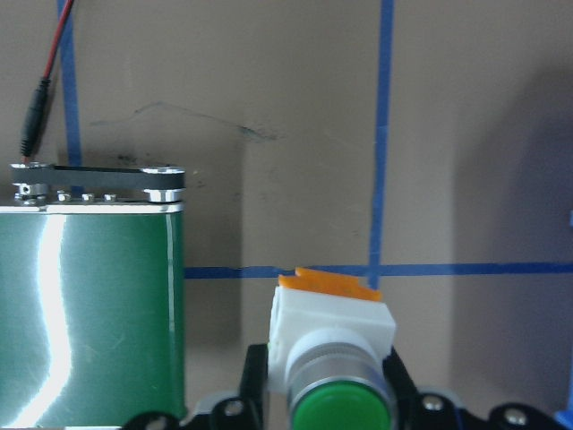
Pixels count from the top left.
Of point [260, 336] and the button at [333, 349], which lies nearer to the camera?
The button at [333, 349].
Of point [34, 337] and point [89, 136], which lies nearer to the camera?
Point [34, 337].
Of point [375, 51] and point [42, 317], which lies nearer to the camera?
Point [42, 317].
Of point [332, 72] and point [115, 227], which lies nearer to the camera?
Point [115, 227].
How far apart, point to point, are the button at [333, 349] and point [260, 336] (centimeters)?
23.3 cm.
Work out how far point [42, 317] is from point [89, 136]. (in centimeters)
13.5 cm.
Point [115, 227] to point [332, 72], how far (centimeters)?
19.3 cm.
